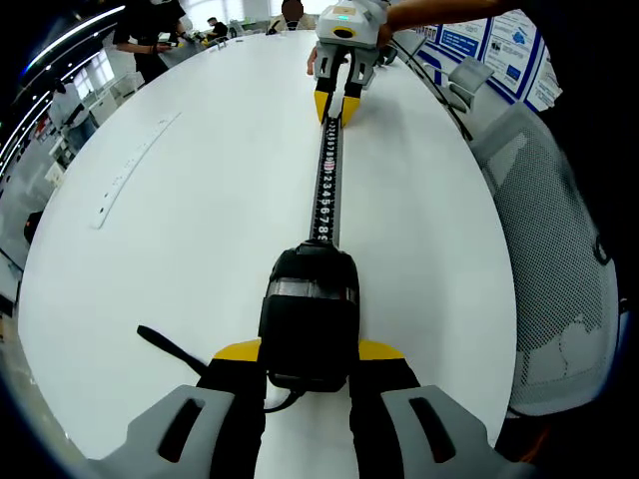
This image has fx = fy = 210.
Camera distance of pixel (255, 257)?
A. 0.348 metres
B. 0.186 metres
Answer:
B
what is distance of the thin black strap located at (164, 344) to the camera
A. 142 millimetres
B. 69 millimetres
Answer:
A
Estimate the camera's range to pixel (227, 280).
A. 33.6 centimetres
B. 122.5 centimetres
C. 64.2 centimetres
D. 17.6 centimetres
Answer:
D
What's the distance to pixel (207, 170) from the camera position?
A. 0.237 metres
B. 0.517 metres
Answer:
A
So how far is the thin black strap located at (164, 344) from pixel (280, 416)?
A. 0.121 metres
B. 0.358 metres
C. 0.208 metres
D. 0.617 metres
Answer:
A
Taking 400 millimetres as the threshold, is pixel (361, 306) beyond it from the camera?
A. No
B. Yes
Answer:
A
